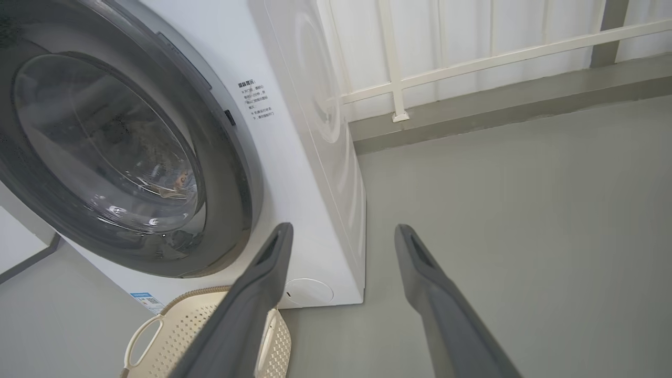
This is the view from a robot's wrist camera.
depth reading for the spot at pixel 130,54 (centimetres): 25.0
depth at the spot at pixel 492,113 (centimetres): 91.2
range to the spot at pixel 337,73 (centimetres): 99.0
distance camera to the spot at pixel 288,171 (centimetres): 35.3
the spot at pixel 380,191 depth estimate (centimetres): 84.2
